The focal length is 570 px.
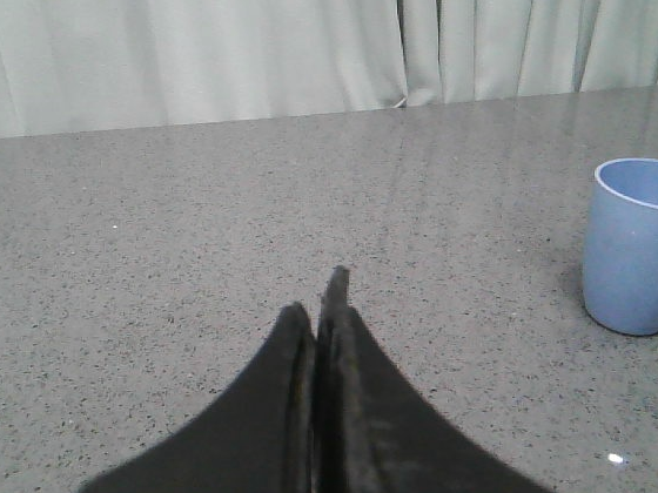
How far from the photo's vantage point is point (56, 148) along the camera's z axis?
2.359 ft

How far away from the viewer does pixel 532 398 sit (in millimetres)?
358

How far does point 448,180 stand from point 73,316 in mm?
394

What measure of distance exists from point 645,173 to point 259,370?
0.396m

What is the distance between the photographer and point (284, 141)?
28.79 inches

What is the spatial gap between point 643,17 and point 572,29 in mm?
117

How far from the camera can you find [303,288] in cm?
45.8

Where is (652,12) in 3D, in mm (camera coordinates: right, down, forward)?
(492, -356, 868)

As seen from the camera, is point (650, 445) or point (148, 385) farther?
point (148, 385)

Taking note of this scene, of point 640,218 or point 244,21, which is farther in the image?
point 244,21

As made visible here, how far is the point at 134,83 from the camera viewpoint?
2.460ft

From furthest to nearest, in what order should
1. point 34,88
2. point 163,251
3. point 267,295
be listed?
point 34,88, point 163,251, point 267,295

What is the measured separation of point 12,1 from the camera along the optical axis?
665 millimetres

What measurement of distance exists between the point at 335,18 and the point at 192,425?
2.517 ft

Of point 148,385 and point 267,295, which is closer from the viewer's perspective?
point 148,385

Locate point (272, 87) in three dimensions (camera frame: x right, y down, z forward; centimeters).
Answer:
(-8.0, -22.2, 79.4)

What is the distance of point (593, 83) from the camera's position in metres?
0.900

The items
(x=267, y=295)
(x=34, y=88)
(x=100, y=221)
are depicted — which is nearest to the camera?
(x=267, y=295)

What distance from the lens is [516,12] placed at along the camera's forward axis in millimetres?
806

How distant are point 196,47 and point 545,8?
496 mm

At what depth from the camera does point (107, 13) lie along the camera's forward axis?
2.285 feet

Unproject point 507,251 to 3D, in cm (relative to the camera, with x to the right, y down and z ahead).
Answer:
(15.3, 0.4, 50.0)

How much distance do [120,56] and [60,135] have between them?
0.436 feet
